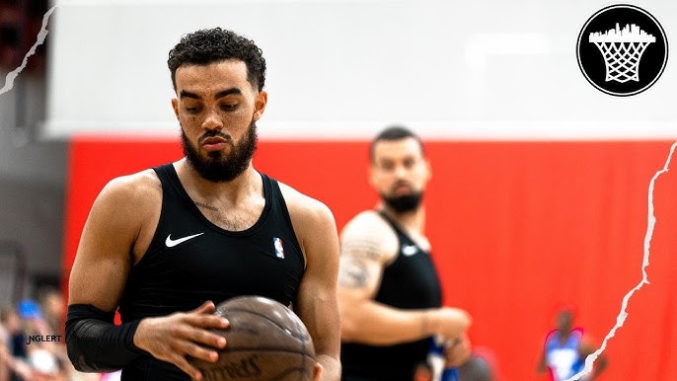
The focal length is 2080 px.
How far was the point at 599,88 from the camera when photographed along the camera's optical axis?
33.9ft

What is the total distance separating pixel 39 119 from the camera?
788 inches

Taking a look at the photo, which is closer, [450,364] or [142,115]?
[450,364]

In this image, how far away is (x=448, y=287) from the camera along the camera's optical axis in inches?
527

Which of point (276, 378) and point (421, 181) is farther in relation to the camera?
point (421, 181)

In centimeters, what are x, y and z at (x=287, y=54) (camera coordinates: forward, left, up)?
(1404, 34, 92)

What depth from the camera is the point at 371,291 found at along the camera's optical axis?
8828 mm

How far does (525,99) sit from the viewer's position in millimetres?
13469

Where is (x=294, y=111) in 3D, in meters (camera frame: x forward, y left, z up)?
(14.27, 0.30, 0.55)

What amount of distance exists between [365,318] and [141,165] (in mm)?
5540

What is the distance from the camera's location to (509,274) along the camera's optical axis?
13141mm

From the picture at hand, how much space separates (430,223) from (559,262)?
100cm

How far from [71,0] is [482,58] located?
9.81 feet

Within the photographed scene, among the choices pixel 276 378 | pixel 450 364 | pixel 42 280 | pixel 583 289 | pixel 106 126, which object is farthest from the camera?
pixel 42 280

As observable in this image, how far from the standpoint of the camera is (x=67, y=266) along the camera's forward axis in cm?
1511

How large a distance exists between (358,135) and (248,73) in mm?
9339

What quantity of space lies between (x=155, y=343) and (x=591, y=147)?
9.06 meters

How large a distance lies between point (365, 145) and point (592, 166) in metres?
1.77

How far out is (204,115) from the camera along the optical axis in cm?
459

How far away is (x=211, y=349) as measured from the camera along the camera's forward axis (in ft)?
12.8

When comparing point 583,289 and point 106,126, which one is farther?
point 106,126

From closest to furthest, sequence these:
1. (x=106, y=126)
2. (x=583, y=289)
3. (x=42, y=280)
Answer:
(x=583, y=289) → (x=106, y=126) → (x=42, y=280)

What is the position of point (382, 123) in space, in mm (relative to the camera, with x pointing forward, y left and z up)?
(14211, -300, 456)
